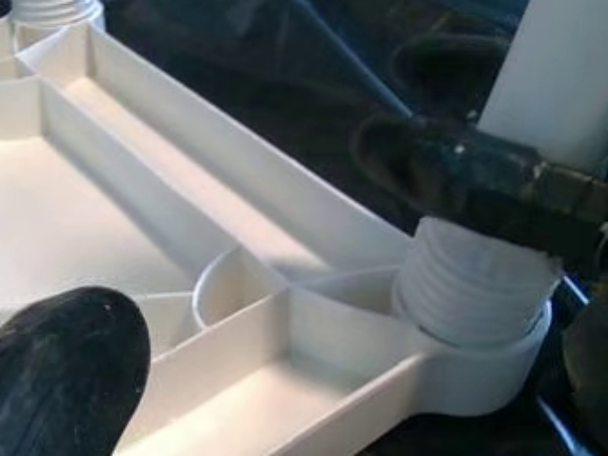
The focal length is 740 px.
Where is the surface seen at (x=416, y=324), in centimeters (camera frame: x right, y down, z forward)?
(3.8, 3.3, 25.0)

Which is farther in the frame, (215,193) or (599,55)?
(215,193)

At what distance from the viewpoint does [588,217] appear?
198mm

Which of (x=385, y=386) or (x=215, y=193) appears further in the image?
(x=215, y=193)

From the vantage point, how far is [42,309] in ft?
0.269

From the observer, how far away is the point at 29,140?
378mm

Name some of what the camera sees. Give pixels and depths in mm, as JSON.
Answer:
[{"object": "socket", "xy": [481, 382], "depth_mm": 249}]

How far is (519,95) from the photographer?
20.5 centimetres

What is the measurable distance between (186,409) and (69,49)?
0.260 meters

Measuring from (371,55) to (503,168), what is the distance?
0.875 ft

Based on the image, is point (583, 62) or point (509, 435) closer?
point (583, 62)

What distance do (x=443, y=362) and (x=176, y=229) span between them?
12.2 centimetres

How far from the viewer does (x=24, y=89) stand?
0.385m

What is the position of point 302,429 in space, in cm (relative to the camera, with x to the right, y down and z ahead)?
(0.0, 5.8, 20.8)

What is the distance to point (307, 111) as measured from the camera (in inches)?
15.25

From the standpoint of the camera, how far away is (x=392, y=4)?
0.515 m

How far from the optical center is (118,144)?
33.3 centimetres
